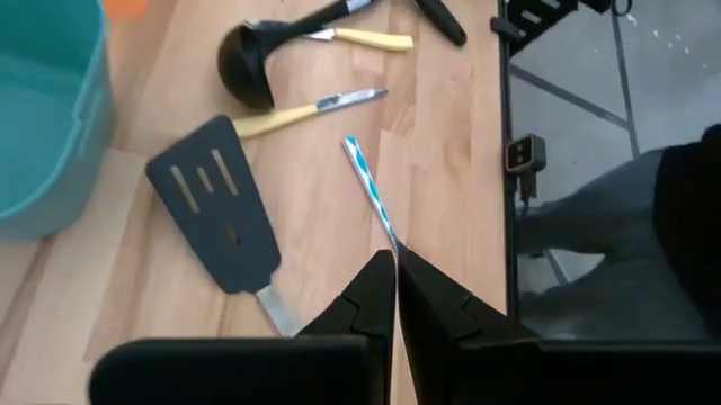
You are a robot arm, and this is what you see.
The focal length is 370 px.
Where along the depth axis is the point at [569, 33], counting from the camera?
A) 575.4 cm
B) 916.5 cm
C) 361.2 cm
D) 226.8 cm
D
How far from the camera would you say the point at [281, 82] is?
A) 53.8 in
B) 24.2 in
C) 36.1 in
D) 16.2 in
D
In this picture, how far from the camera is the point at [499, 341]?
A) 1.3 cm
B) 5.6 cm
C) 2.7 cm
B
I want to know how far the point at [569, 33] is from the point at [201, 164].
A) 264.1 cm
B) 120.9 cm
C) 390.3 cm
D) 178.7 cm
A
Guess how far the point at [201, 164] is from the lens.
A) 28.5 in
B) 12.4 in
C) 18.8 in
B
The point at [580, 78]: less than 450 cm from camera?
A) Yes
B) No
A
